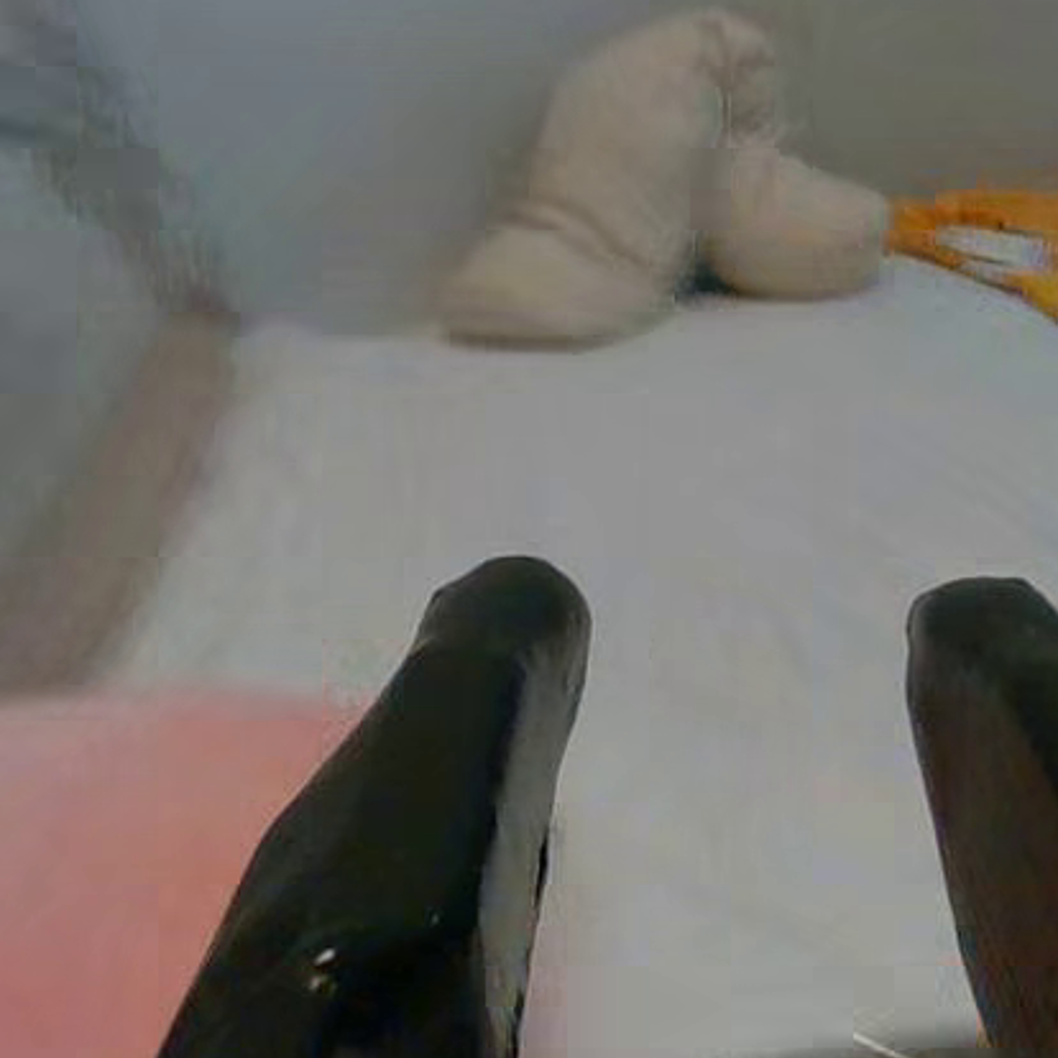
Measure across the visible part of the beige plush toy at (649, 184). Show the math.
Actual size ≈ 26.1 cm
Edge pixels: (620, 38), (672, 301)
Apparent size = √((672 - 620)² + (301 - 38)²) = 268 px
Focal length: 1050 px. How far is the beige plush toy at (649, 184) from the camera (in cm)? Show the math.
Distance = focal length · actual size / apparent size = 1050 · 26.1 / 268 = 102.3 cm
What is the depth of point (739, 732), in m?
0.46
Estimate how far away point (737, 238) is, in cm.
104.6
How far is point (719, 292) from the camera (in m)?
1.07
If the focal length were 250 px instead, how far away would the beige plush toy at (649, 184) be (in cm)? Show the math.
Distance = focal length · actual size / apparent size = 250 · 26.1 / 268 = 24.3 cm
